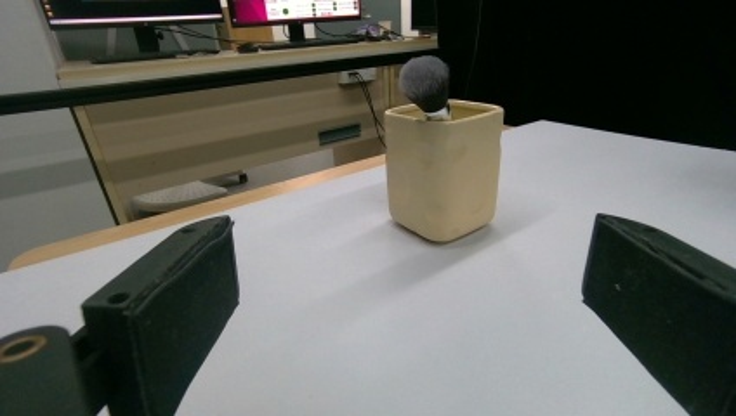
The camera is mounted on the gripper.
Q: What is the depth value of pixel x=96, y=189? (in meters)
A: About 1.226 m from the camera.
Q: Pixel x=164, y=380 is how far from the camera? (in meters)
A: Pixel x=164, y=380 sits about 0.064 m away.
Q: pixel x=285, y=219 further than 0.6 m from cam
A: No
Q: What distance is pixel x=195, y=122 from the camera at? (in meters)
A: The camera is 1.355 m from pixel x=195, y=122.
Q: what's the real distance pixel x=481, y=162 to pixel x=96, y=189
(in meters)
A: I'd say 1.343 m.
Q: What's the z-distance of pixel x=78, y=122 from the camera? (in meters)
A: Approximately 1.157 m.
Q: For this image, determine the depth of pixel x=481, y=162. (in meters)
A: Depth: 0.318 m.
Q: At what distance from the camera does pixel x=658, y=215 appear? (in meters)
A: It's roughly 0.358 m from the lens.
